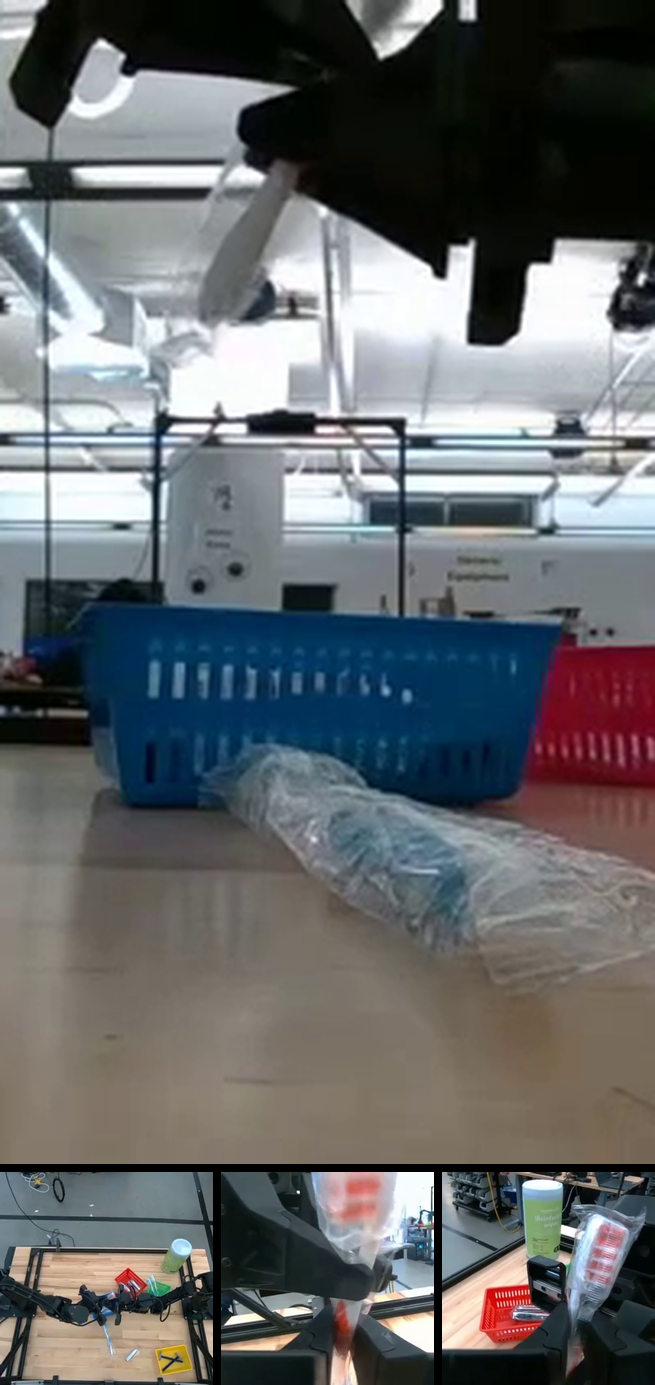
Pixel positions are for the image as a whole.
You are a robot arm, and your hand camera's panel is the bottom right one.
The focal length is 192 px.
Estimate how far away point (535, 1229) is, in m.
0.528
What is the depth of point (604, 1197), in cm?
202.1
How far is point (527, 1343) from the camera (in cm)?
6.4
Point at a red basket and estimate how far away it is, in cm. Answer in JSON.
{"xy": [507, 1311], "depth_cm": 42.4}
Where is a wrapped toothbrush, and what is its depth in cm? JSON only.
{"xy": [593, 1261], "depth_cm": 9.2}
